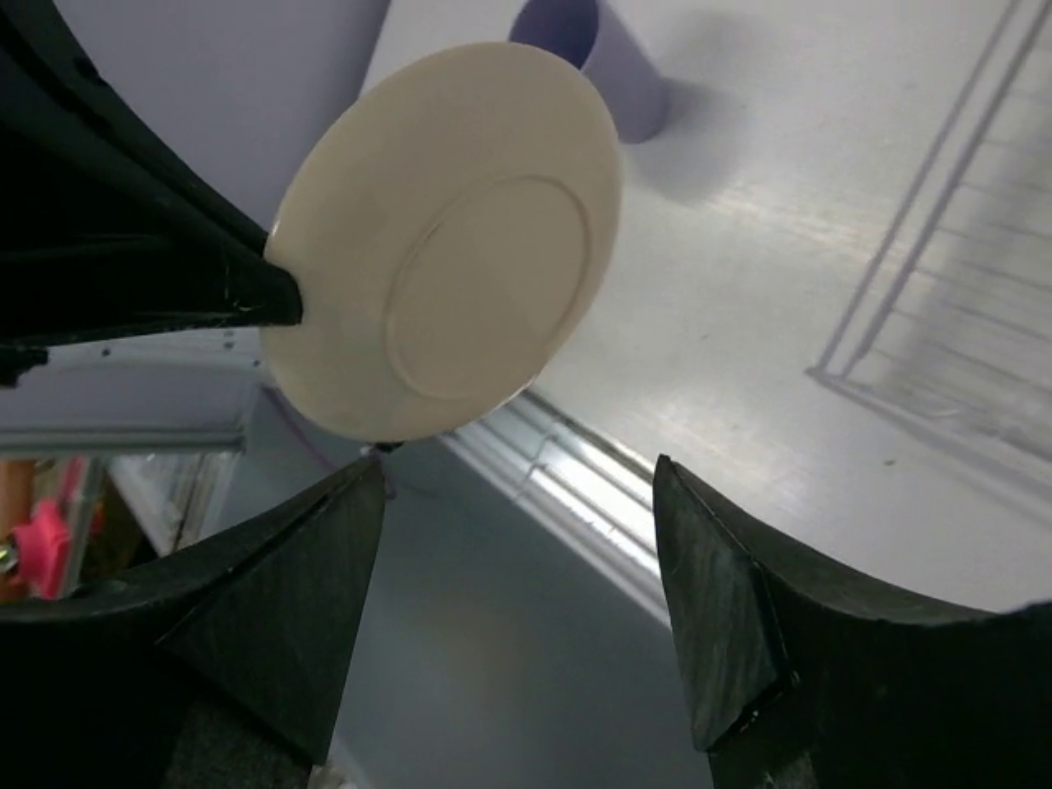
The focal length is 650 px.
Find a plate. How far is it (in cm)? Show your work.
Pixel: (444, 234)
Endpoints: (305, 416), (574, 71)
Apparent size = √((574 − 305)² + (416 − 71)²) = 437 px
True size ≈ 13.9 cm
Distance from the camera = focal length × true size / apparent size = 650 × 13.9 / 437 = 20.7 cm
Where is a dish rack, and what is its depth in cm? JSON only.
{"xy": [941, 344], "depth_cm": 40.7}
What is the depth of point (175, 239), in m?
0.169
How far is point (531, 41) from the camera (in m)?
0.483
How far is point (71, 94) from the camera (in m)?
0.167
